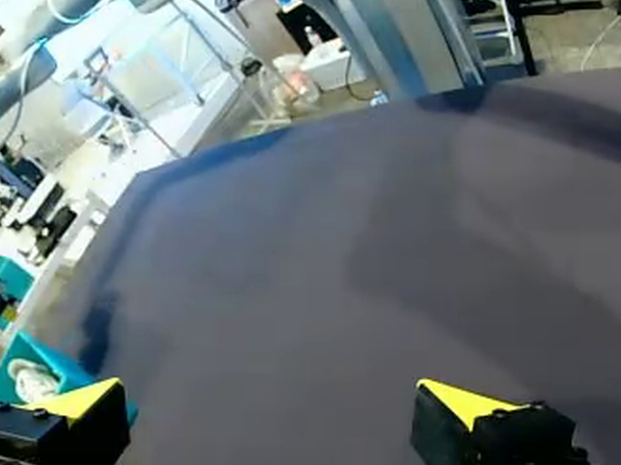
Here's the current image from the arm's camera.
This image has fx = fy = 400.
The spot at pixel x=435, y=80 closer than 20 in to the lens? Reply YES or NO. NO
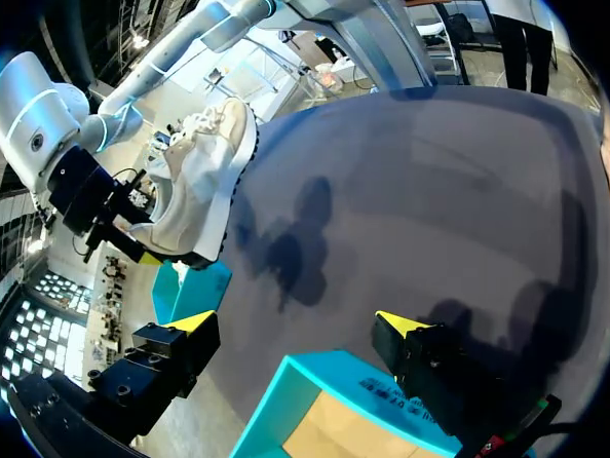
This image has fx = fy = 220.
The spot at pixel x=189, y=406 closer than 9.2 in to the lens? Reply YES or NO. NO
